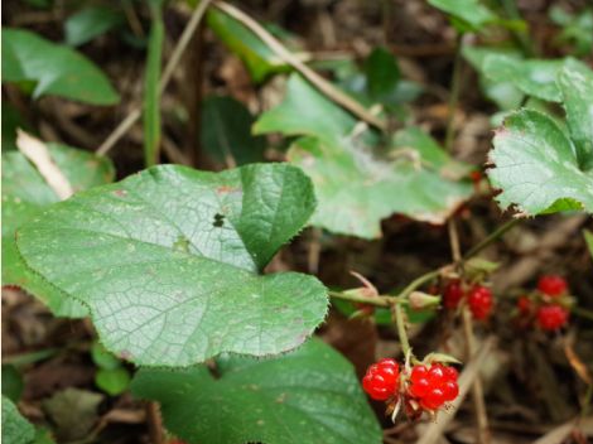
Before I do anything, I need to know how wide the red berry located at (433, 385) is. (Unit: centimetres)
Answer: 1.2 centimetres
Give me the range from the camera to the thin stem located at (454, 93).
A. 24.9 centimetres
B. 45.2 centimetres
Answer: B
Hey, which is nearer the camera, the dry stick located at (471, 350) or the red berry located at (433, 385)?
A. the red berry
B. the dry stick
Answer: A
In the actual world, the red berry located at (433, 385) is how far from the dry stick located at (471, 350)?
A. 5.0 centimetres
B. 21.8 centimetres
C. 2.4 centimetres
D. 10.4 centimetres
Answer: D
